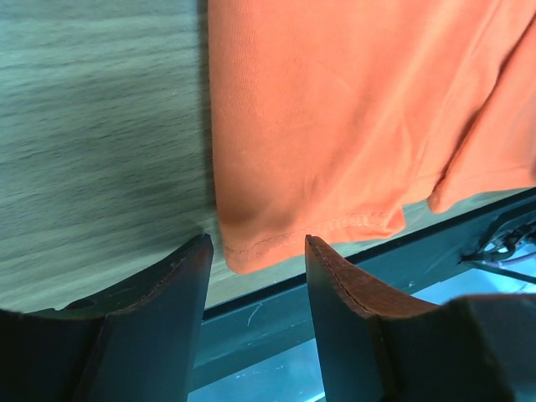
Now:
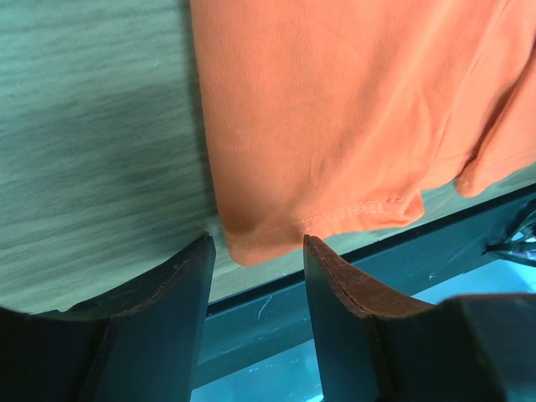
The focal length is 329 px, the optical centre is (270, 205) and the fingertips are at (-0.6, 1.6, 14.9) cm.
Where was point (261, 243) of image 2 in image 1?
[257, 251]
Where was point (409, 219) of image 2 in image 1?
[391, 231]
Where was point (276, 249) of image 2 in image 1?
[270, 257]
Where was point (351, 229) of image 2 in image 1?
[339, 240]
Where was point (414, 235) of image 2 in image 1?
[396, 246]
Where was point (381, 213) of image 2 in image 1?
[366, 226]
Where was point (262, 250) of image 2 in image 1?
[257, 259]
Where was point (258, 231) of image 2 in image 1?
[254, 240]
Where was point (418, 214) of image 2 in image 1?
[399, 227]
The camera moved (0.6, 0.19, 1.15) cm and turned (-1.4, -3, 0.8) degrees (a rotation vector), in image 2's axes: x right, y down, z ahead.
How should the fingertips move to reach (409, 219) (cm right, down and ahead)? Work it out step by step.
Match in image 1: (391, 231)
Lens distortion: small
With the camera's turn undone = (391, 231) rotated by (1.4, 3, -0.8) degrees = (411, 222)
Disparity in y = 222 - 219 = 3 px, too small to triangulate
Depth by eye ≈ 18.8 cm
Right of the camera = (x - centre x) × depth / focal length = (409 - 270) × 18.8 / 329 = 7.9 cm
Down from the camera = (y - centre y) × depth / focal length = (219 - 205) × 18.8 / 329 = 0.8 cm
Offset = (right, down, depth) - fingertips = (7.9, 0.8, 18.8) - (-0.6, 1.6, 14.9) = (8.5, -0.8, 3.9) cm
Is that point where the fingertips would close? no
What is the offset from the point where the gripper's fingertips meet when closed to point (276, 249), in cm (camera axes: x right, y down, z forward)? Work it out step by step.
Match in image 1: (270, 257)
Lens distortion: small, but the parallax is too slight for a reliable depth
Depth by eye ≈ 16.3 cm
Right of the camera = (x - centre x) × depth / focal length = (276 - 270) × 16.3 / 329 = 0.3 cm
Down from the camera = (y - centre y) × depth / focal length = (249 - 205) × 16.3 / 329 = 2.2 cm
Offset = (right, down, depth) - fingertips = (0.3, 2.2, 16.3) - (-0.6, 1.6, 14.9) = (0.9, 0.6, 1.4) cm
Is that point where the fingertips would close? maybe
